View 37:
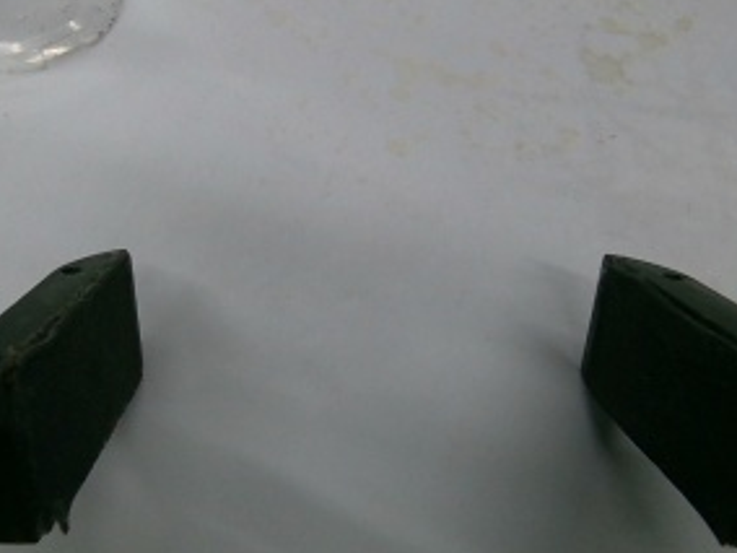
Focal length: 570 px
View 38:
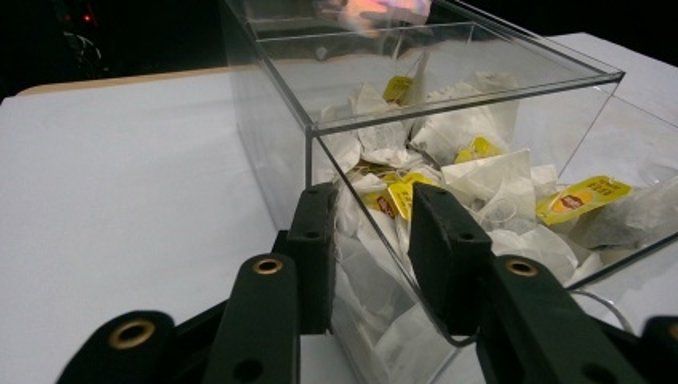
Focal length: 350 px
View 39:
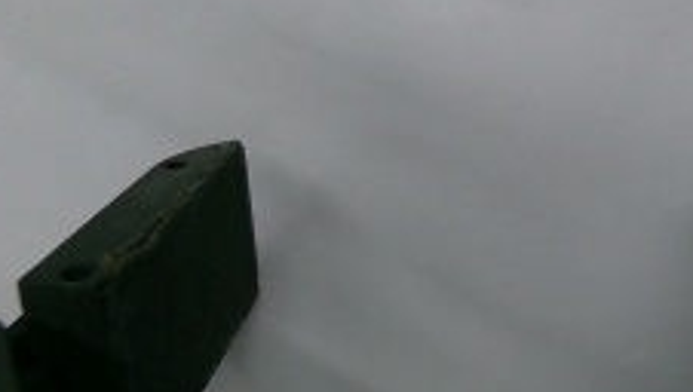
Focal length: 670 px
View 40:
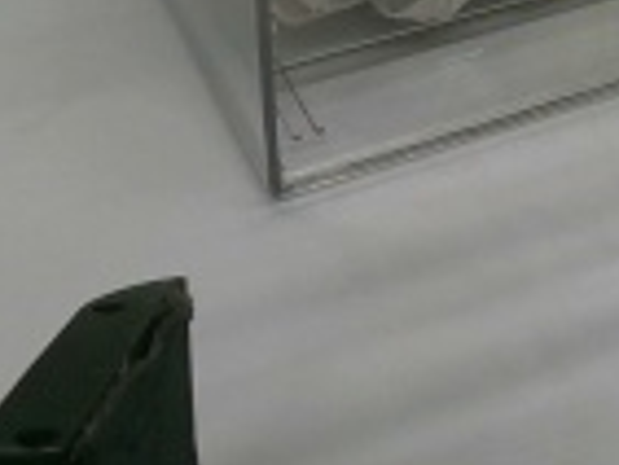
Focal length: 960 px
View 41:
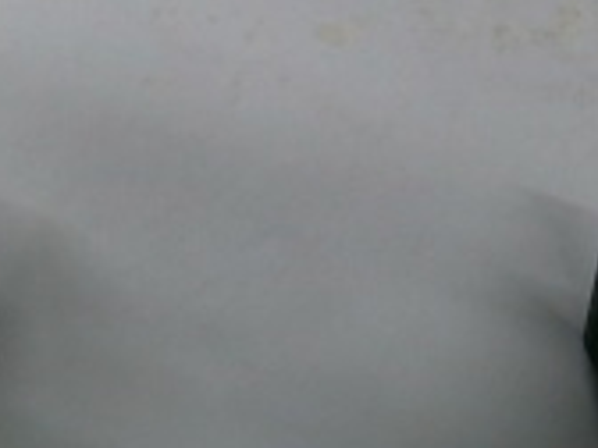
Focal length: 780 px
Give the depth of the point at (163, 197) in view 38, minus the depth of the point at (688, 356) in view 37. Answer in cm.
16.6 cm
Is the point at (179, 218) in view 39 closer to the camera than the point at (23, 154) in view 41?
yes
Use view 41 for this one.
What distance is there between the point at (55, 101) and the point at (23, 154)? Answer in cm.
1.0 cm
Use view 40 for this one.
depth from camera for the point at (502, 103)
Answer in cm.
19.6 cm
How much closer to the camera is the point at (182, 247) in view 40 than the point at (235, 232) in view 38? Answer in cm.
4.8 cm
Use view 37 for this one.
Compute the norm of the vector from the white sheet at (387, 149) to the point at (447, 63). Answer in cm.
3.1 cm
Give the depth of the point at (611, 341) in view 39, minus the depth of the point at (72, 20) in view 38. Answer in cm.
-133.0 cm
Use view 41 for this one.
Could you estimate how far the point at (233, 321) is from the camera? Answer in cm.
10.2 cm
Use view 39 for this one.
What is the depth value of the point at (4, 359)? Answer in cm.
6.1 cm
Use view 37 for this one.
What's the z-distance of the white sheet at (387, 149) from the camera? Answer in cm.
12.4 cm
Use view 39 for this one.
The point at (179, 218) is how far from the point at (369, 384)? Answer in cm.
3.8 cm
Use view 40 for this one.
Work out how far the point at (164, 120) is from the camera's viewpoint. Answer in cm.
19.4 cm
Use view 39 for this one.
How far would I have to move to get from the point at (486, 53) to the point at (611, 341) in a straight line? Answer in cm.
5.4 cm
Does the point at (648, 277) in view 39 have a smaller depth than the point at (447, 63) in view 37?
yes
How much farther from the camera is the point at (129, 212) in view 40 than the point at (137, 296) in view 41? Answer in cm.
7.7 cm
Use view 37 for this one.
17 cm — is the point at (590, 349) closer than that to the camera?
yes
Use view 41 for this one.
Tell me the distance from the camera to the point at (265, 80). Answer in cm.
11.9 cm
